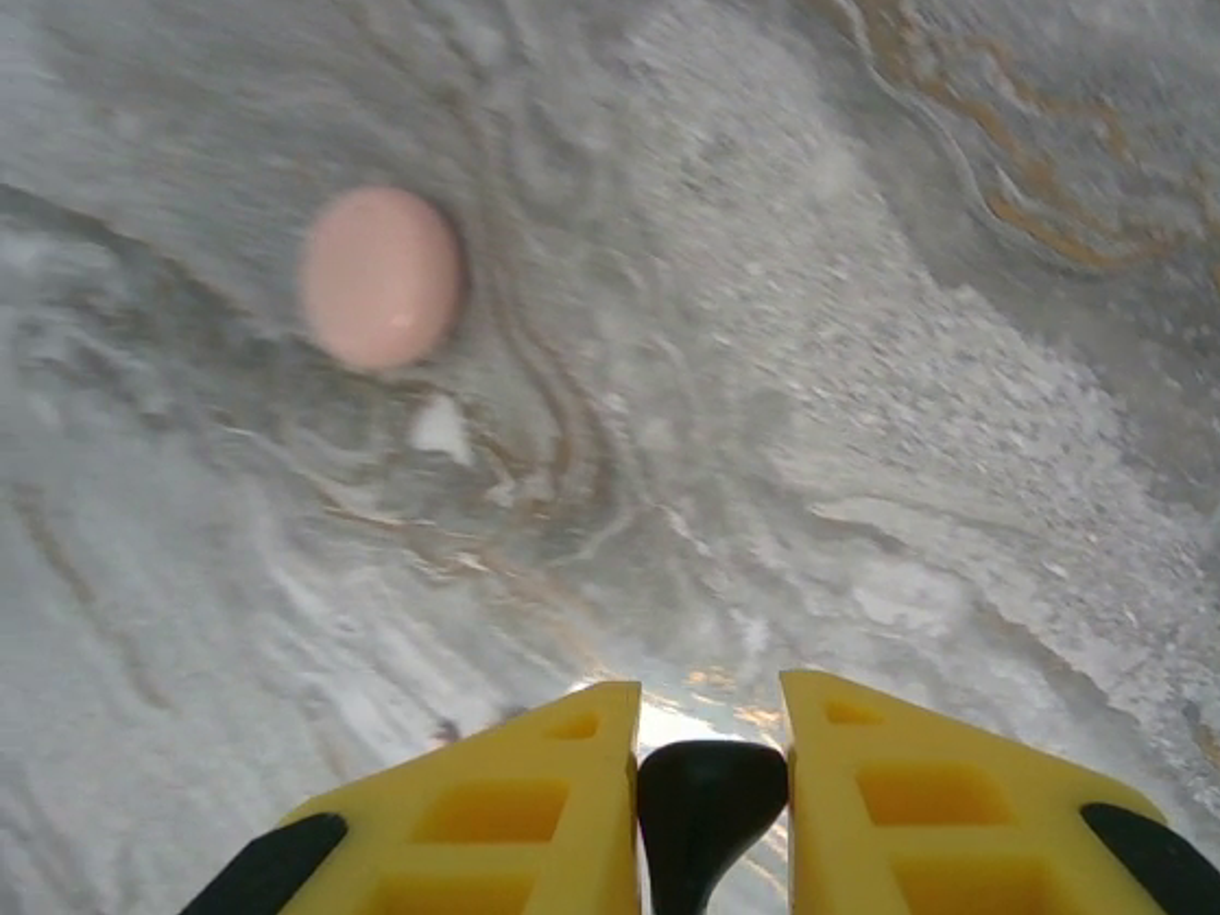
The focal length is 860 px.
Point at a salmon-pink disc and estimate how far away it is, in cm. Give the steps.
Location: (380, 260)
Edges: (383, 188), (383, 367)
Size in the image = 367 − 188 = 179 px
Real size ≈ 4.7 cm
Distance = focal length × real size / size in the image = 860 × 4.7 / 179 = 22.6 cm
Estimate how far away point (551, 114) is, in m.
0.22
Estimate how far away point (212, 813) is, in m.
0.29
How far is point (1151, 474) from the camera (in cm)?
16.1
